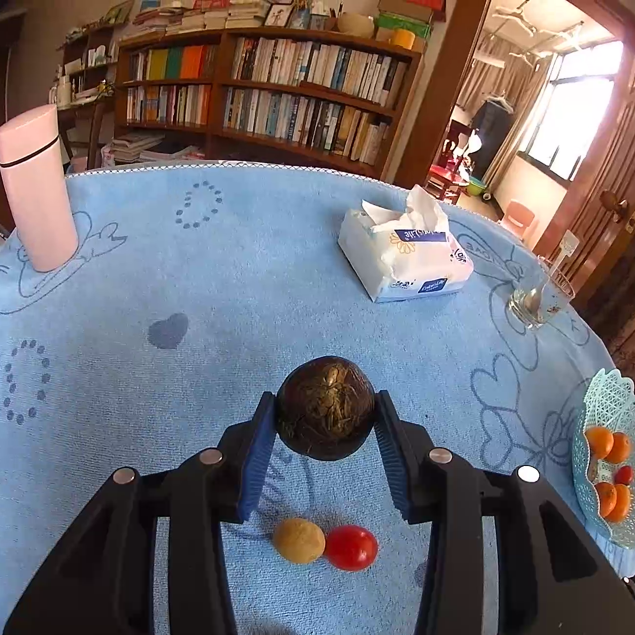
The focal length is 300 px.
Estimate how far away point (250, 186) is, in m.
0.321
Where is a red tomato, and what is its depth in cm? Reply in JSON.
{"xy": [351, 547], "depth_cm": 12.5}
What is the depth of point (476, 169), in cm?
366.6
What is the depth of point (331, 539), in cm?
13.1
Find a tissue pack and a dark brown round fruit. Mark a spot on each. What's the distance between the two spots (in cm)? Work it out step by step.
Tissue pack: at (407, 254), depth ≈ 26.1 cm
Dark brown round fruit: at (326, 408), depth ≈ 10.7 cm
Gap in the image plane ≈ 11.9 cm
Depth gap = 26.1 - 10.7 = 15.4 cm
Total distance = √(gap in the image plane² + depth gap²) = √(11.9² + 15.4²) = 19.5 cm
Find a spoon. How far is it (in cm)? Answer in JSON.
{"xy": [536, 303], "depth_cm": 31.0}
